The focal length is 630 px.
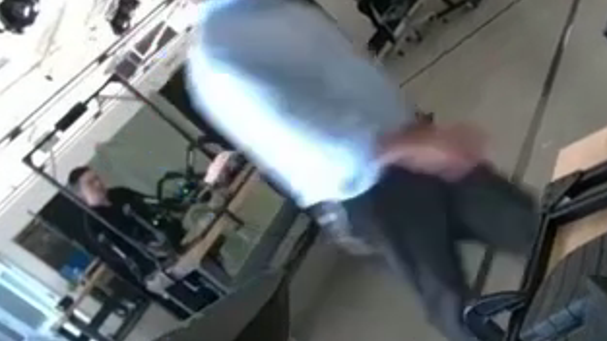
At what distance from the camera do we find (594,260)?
624 millimetres

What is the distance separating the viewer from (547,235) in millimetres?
830

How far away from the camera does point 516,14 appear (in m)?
4.79

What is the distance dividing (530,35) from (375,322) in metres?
2.44

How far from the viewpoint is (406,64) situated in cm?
532.7

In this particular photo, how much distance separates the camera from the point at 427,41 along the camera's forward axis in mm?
5378

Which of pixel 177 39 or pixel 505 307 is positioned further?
pixel 177 39

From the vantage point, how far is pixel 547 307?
2.136 ft

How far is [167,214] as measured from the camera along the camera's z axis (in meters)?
3.83

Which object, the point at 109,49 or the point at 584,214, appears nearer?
the point at 584,214

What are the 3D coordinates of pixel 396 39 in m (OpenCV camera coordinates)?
(0.774, -1.069, 5.140)

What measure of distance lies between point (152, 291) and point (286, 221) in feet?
2.88

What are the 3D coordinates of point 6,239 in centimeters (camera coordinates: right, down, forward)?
(-193.1, 46.1, 440.2)

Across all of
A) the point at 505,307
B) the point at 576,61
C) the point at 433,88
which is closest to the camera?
the point at 505,307

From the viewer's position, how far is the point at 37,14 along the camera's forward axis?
453.8cm

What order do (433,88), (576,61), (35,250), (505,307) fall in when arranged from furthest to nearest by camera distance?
1. (433,88)
2. (35,250)
3. (576,61)
4. (505,307)

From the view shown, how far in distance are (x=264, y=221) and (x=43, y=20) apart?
2.25m

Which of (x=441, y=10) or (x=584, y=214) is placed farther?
(x=441, y=10)

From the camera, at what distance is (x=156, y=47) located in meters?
4.87

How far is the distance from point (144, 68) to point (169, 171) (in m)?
1.11

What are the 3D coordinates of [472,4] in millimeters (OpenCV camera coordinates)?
(1464, -1432, 5338)

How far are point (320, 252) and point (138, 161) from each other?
1373mm

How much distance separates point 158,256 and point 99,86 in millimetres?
1678
